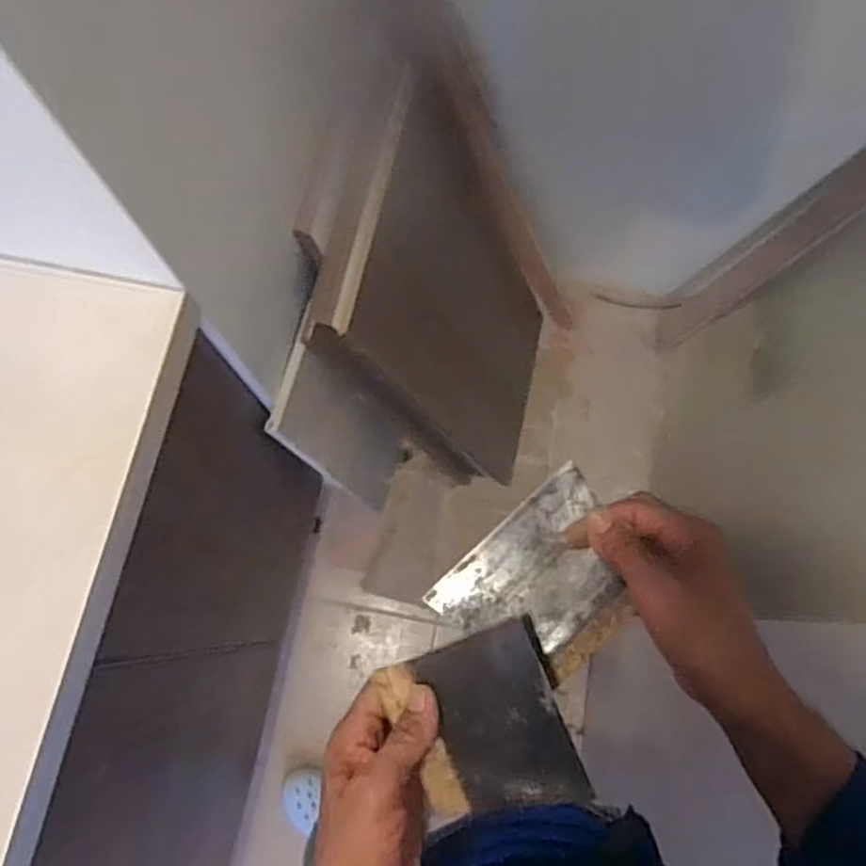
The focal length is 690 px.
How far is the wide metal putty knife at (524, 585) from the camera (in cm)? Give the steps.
Opposite edges: (439, 622), (588, 484)
Actual span across the line of sight: about 13.4 cm
Apparent span = sqrt((588 - 439)^2 + (622 - 484)^2) = 203 px
Distance from the camera = focal length * actual span / apparent span = 690 * 13.4 / 203 = 45.5 cm
